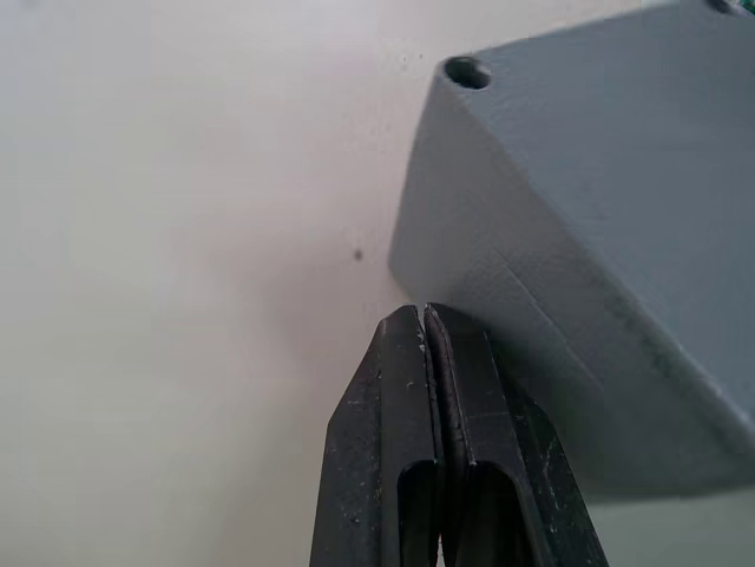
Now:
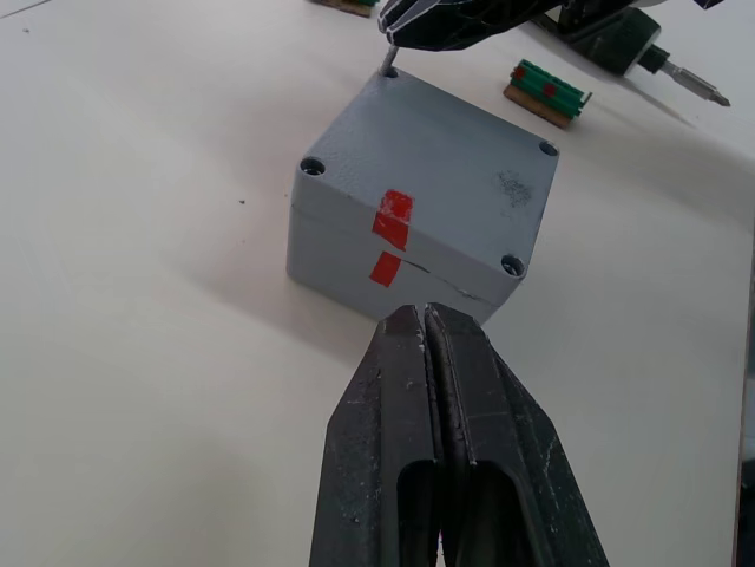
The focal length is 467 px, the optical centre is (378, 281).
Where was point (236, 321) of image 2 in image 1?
hidden
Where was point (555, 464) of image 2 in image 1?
on the gripper
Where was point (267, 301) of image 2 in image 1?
hidden
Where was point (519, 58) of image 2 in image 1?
out of view
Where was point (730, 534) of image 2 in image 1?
out of view
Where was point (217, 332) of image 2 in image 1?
hidden
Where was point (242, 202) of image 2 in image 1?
[354, 253]
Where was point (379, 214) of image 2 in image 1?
moved
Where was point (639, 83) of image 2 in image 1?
out of view
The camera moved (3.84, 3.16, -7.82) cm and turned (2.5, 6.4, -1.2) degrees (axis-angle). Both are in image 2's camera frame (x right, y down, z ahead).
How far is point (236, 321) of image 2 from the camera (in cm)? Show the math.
In image 1: hidden, so can't triangulate
Depth ≈ 17.0 cm
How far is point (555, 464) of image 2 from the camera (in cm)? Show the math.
In image 1: it moves with the camera, so can't triangulate
Depth ≈ 6.1 cm
